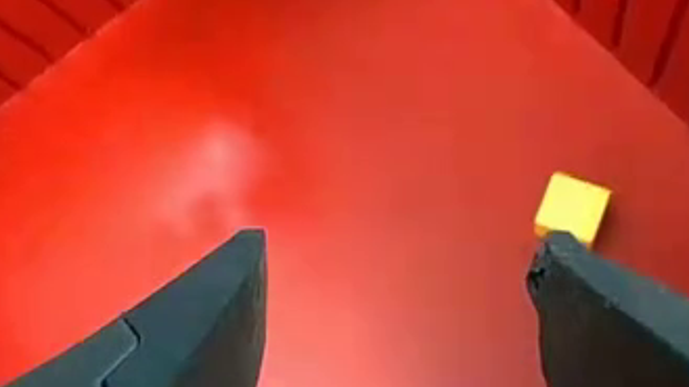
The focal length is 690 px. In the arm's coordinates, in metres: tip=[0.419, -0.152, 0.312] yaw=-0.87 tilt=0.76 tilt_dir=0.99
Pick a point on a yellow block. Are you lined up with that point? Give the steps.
Yellow block: pixel (572, 210)
Going straight down, the gripper lands at: (494, 353)
Error right in the picture ≈ 0.036 m
Error up in the picture ≈ 0.056 m
Picture right, in the arm's axes = (cos(yaw), sin(yaw)) = (cos(-0.87), sin(-0.87)) = (0.645, -0.764)
Picture up, in the arm's axes = (-sin(yaw), cos(yaw)) = (0.764, 0.645)
Move = error right * picture right + error up * picture up = 0.036 * (0.645, -0.764) + 0.056 * (0.764, 0.645) = (0.066, 0.009) m
Goal = tip + move = (0.419, -0.152) + (0.066, 0.009) = (0.485, -0.143) m
Distance to move = sqrt(0.066^2 + 0.009^2) = 0.067 m
Lined up (within 0.02 m)? 0.067 >= 0.02, so no
